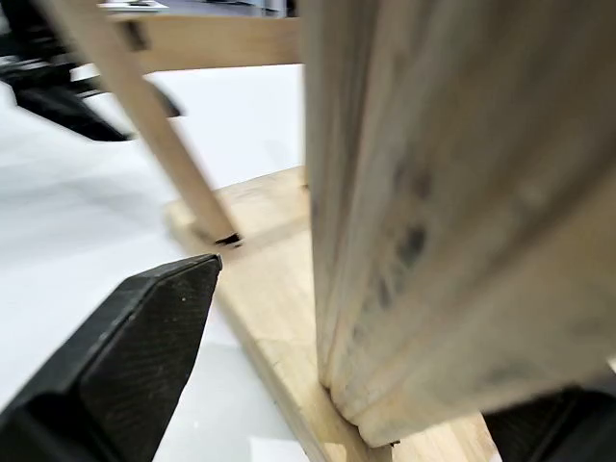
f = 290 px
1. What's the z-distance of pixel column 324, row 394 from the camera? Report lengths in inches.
~4.8 inches
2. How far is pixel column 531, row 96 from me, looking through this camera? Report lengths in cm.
~3.5 centimetres
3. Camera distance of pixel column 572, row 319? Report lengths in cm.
~4.1 centimetres
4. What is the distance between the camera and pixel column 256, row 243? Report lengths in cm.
~19.8 centimetres
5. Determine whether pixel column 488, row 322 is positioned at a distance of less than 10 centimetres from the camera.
yes
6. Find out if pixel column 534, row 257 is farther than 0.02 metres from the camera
yes
